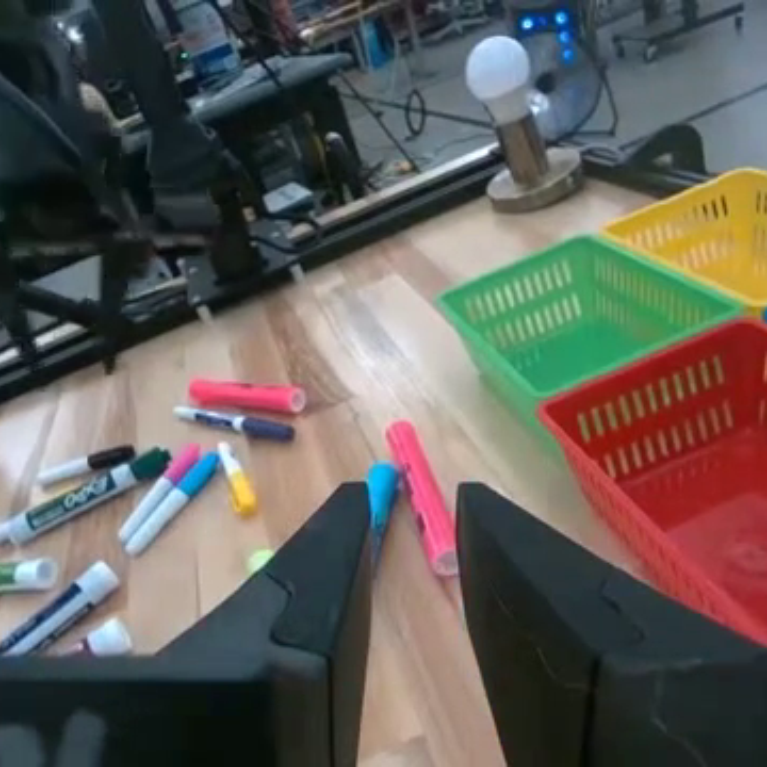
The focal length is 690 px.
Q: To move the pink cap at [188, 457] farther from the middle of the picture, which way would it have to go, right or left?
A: left
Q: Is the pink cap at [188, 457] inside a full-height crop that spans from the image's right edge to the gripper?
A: no
